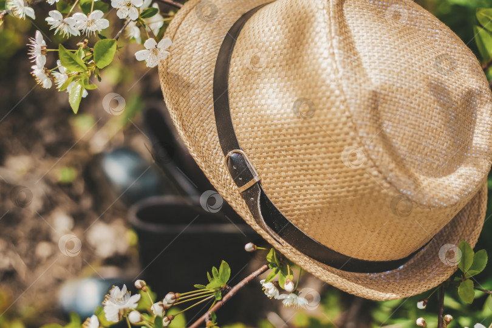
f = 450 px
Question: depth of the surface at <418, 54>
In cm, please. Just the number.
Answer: 28.3

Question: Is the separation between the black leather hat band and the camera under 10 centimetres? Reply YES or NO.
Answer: NO

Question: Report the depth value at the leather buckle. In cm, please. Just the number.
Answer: 28.7

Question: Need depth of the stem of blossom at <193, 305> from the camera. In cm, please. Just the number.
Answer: 29.2

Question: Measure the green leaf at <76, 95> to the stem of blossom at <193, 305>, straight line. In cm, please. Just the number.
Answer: 16.0

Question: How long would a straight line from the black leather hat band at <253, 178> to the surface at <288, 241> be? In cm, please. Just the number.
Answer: 4.9

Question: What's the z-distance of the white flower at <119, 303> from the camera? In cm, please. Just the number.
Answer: 29.8

